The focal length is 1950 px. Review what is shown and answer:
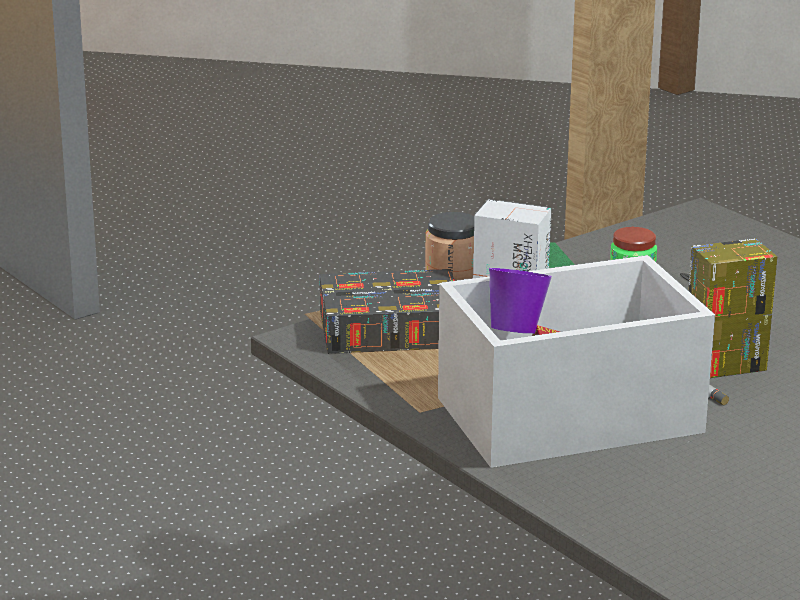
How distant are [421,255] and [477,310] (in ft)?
7.535

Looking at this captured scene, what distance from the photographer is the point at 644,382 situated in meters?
2.489

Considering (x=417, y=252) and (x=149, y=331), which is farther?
(x=417, y=252)

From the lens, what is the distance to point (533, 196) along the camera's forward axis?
17.215 feet

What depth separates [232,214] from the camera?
512.0cm

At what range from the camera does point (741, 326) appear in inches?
105.31

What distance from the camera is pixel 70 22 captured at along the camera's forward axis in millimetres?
4251

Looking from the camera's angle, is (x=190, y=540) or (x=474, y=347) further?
(x=190, y=540)

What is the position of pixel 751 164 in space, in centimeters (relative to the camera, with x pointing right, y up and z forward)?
(98.5, 38.0, 547.7)

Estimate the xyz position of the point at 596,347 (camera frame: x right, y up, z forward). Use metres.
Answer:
(0.246, -0.059, 2.444)

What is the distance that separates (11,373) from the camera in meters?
4.276

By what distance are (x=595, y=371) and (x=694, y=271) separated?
299 millimetres

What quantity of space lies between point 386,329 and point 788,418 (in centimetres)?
57.0

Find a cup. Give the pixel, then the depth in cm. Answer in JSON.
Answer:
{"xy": [517, 299], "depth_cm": 251.4}

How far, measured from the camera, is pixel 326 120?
228.16 inches

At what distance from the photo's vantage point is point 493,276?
2529mm

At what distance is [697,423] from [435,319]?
42.0 centimetres
